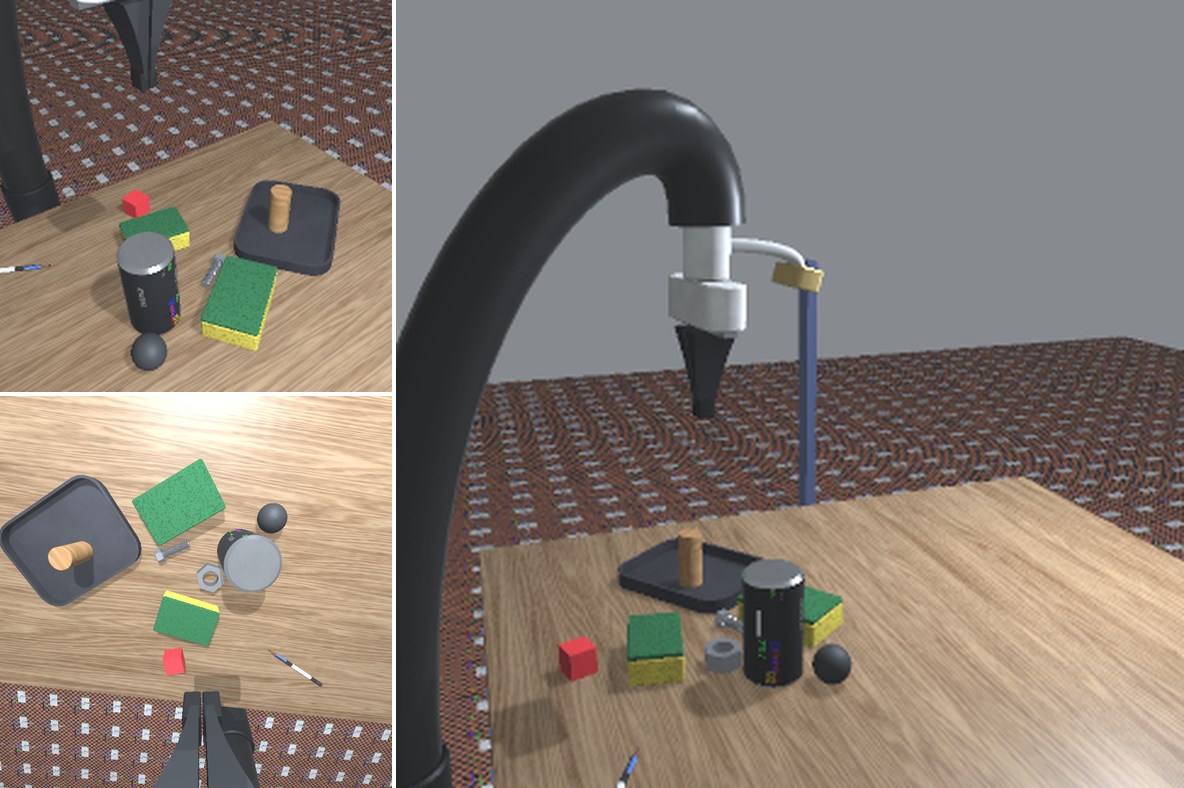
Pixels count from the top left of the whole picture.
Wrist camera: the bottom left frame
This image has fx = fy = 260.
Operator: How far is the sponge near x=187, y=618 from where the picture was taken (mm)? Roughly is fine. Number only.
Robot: 402
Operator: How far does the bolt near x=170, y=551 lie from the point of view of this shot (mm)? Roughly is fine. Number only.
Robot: 396
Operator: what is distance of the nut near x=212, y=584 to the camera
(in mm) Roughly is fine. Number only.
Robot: 409
